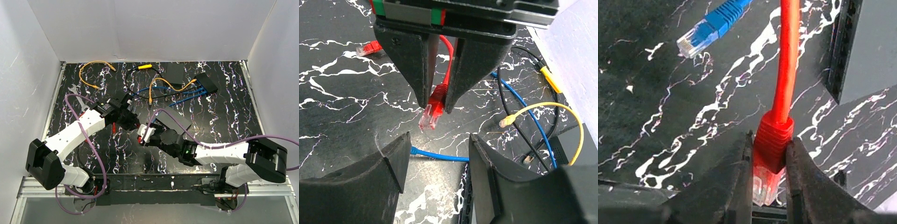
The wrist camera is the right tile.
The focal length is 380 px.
**Question:** I need to know which of the spot at pixel 651,83 and the loose blue plug at 704,34 is farther from the camera.
**Answer:** spot at pixel 651,83

**Question:** I need to know which of the spot at pixel 603,185 and the spot at pixel 691,2 is farther from the camera.
**Answer:** spot at pixel 603,185

**Question:** I need to know which of the spot at pixel 808,117 and the spot at pixel 649,132 is farther from the camera.
**Answer:** spot at pixel 808,117

**Question:** Let me know the depth of the spot at pixel 718,67. Measure in centimetres. Just the number.
**Answer:** 29.3

**Question:** From the loose blue plug at 704,34, how far is the spot at pixel 654,122 in centimetres? Just the number.
**Answer:** 11.8

